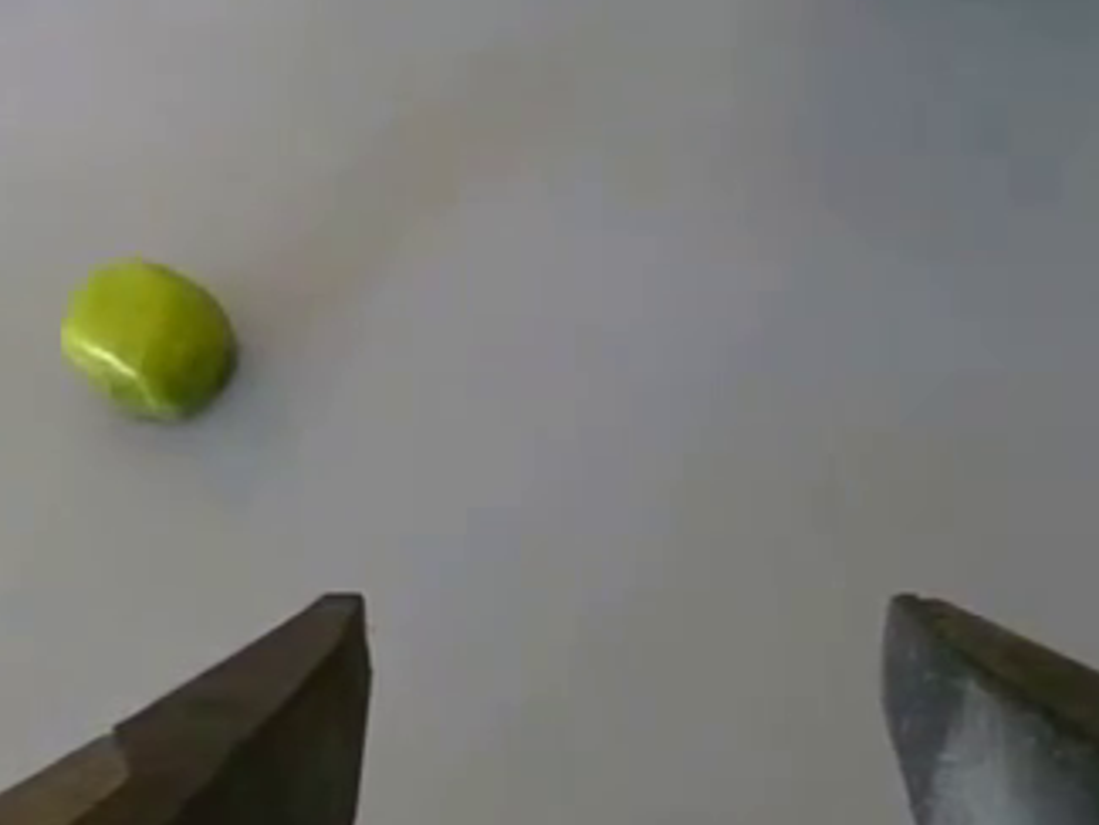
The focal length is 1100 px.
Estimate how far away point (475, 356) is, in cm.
35.0
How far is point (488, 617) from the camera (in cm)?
30.9
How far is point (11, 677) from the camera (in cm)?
32.8
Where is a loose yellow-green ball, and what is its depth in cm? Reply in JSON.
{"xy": [147, 339], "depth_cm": 33.3}
